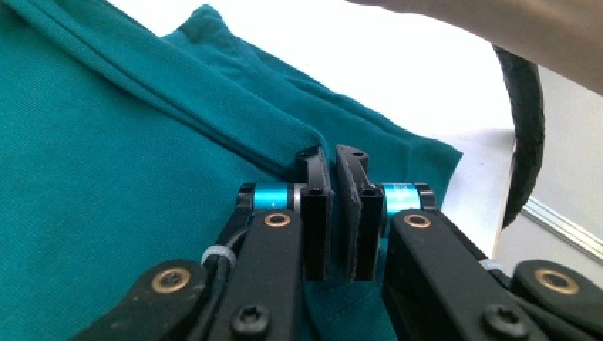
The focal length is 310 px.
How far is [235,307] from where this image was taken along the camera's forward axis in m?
0.050

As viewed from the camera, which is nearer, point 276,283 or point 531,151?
point 276,283

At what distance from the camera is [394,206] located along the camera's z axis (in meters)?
0.092

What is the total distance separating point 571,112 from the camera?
1.230 metres

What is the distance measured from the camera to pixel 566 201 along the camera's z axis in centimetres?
106.2

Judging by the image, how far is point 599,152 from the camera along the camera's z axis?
1170mm

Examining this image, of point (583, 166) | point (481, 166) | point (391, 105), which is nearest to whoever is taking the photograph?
point (481, 166)

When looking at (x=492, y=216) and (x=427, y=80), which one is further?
(x=427, y=80)

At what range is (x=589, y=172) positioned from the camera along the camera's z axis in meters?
1.129

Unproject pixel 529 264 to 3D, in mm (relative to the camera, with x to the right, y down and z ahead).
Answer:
(45, 19, 60)

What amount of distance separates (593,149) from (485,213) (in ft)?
4.616

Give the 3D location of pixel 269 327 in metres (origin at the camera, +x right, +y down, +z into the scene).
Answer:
(-0.005, 0.024, 0.046)

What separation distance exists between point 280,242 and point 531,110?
0.226 metres

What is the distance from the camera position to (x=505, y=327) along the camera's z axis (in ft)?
0.148

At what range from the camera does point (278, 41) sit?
0.855 feet

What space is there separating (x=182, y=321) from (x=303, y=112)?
16.1cm

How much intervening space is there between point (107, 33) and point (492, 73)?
0.319 meters

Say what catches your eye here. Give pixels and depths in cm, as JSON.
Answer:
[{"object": "teal cloth", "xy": [107, 176], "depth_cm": 13.7}]
